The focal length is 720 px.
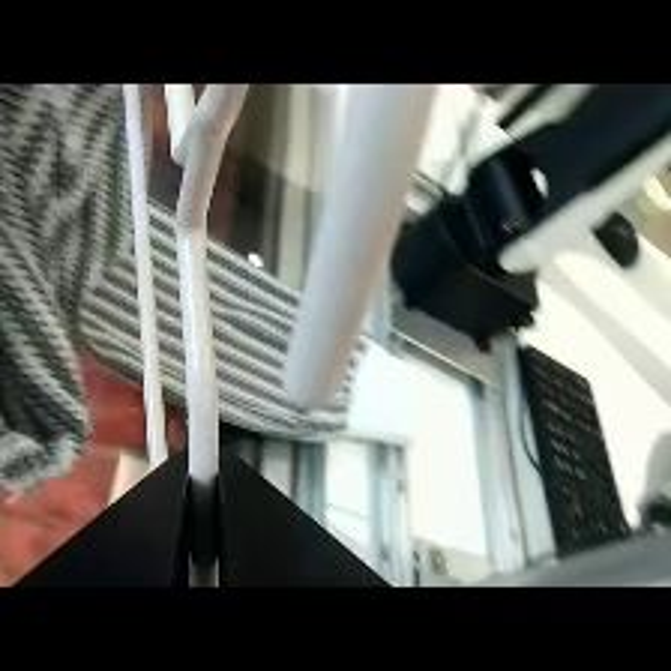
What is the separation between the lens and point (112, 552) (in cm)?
10.8

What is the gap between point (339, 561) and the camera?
0.351ft

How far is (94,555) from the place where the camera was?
0.352 feet

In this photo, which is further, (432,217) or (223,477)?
(432,217)

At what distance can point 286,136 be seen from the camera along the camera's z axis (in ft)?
1.921

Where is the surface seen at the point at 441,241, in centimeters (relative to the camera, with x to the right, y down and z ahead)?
(9.3, -7.7, 52.1)

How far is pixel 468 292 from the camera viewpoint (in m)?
0.539

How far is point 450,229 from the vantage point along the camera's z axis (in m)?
0.522

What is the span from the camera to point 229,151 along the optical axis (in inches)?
21.29

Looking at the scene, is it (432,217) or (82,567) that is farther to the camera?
(432,217)

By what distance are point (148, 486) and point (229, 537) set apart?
0.090 feet

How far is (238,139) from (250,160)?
20 mm

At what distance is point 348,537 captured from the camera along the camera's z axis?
43.2 centimetres

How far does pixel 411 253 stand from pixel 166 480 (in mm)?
438

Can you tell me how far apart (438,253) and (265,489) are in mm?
418

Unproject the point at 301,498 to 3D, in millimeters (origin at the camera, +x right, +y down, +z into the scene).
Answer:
(-7, 90, 427)

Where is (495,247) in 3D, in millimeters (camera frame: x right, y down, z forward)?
(127, -70, 501)

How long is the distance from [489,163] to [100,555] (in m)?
0.448

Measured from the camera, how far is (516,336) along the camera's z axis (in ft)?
2.029

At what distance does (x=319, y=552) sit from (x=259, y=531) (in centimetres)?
1.2
